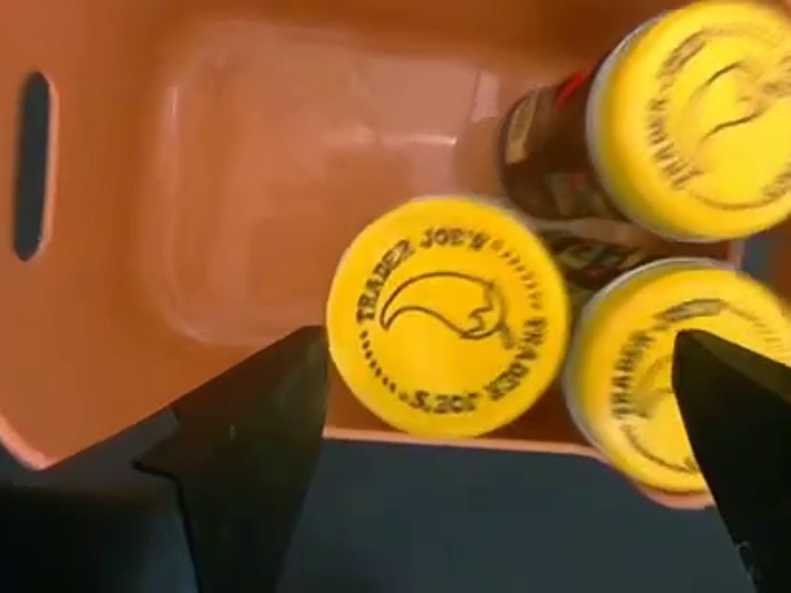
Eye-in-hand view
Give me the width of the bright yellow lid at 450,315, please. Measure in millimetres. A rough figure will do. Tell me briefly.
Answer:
The bright yellow lid at 450,315 is roughly 48 millimetres across.
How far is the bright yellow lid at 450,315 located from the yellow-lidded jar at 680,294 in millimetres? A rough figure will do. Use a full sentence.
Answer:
The straight-line distance between the bright yellow lid at 450,315 and the yellow-lidded jar at 680,294 is 47 millimetres.
